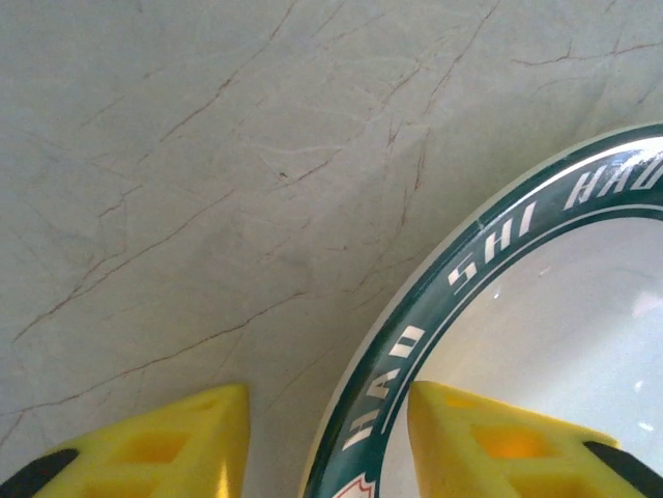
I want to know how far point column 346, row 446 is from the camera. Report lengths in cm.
Close to 8.7 centimetres.

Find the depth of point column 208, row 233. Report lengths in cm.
It's about 7.8 centimetres away.

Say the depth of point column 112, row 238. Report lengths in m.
The depth is 0.073 metres.

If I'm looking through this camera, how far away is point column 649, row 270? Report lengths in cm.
11.5 centimetres from the camera.

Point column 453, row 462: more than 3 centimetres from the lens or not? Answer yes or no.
Yes

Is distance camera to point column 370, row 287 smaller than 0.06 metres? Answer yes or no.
No

